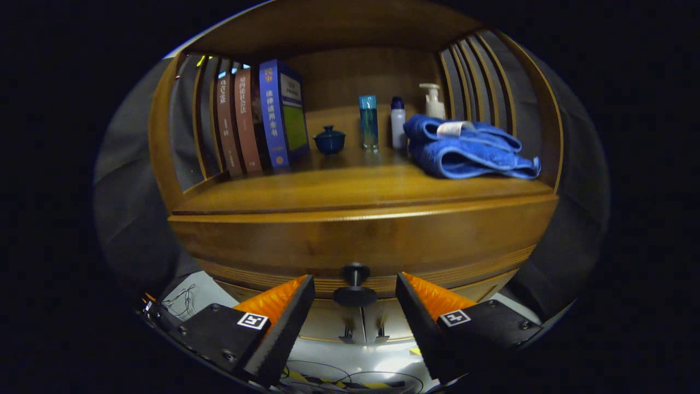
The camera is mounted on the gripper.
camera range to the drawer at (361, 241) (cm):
13.7
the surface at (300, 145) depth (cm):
41.7
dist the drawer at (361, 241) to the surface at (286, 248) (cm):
6.7
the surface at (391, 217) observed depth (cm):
12.5
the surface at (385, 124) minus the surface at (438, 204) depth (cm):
34.5
